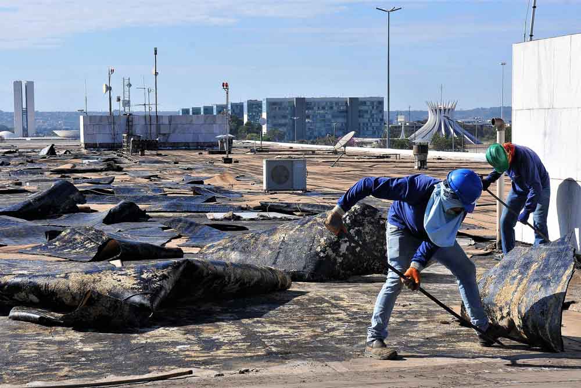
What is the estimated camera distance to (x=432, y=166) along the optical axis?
136 feet

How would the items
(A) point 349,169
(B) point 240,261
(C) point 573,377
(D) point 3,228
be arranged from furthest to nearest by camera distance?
(A) point 349,169 → (D) point 3,228 → (B) point 240,261 → (C) point 573,377

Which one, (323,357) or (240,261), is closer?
(323,357)

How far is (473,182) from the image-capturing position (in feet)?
20.2

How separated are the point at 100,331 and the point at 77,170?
28.0 metres

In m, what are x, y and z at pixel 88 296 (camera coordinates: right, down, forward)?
(-1.73, 0.88, 7.24)

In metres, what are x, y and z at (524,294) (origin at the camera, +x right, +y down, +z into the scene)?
(1.97, 0.85, 7.13)

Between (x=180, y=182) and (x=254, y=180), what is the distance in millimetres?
3354

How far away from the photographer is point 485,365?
6379 mm

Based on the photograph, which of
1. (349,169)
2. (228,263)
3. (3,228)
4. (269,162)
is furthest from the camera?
(349,169)

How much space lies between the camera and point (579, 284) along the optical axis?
387 inches

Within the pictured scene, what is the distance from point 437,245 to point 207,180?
904 inches

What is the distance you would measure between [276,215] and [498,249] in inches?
225

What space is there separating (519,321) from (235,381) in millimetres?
2558

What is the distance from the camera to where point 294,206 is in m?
17.9

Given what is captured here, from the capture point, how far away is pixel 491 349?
6.89m

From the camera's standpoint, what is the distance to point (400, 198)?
642 centimetres

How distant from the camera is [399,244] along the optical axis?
6.64 metres

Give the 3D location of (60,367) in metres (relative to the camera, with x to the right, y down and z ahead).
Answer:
(-1.70, 1.28, 6.25)

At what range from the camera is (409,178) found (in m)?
6.53

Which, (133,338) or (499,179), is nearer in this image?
(133,338)

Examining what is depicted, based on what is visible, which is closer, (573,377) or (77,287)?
(573,377)

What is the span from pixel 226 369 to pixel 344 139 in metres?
45.0
